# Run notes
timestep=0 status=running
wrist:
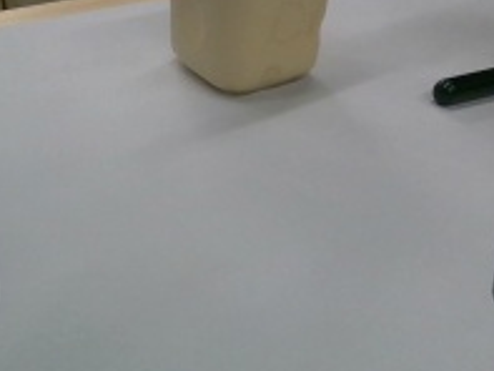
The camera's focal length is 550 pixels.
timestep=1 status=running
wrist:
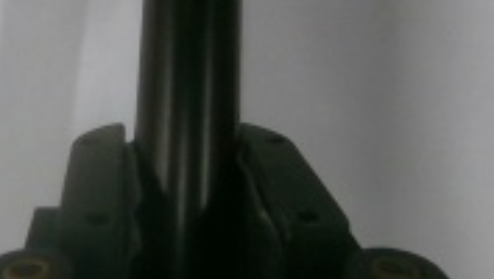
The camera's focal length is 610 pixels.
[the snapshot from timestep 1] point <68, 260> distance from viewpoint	7cm
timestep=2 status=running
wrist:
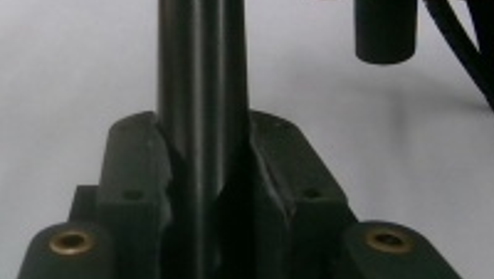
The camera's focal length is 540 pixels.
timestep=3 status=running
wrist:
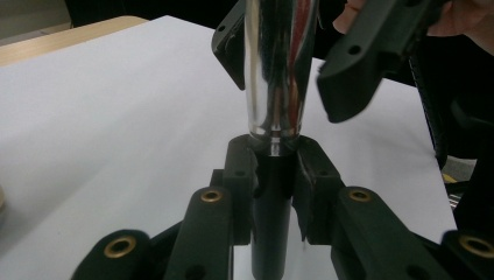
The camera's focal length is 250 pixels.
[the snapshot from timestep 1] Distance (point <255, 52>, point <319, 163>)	3cm
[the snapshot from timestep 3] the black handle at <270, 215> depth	9cm
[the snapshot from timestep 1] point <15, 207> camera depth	13cm
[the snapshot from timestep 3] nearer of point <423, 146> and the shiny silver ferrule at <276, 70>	The shiny silver ferrule at <276, 70>
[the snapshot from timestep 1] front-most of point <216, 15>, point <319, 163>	Point <216, 15>
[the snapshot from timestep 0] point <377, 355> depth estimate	20cm
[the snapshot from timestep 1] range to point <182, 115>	9cm
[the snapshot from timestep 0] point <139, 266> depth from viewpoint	22cm
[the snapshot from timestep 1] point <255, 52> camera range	16cm
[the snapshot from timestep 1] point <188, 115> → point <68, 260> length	3cm
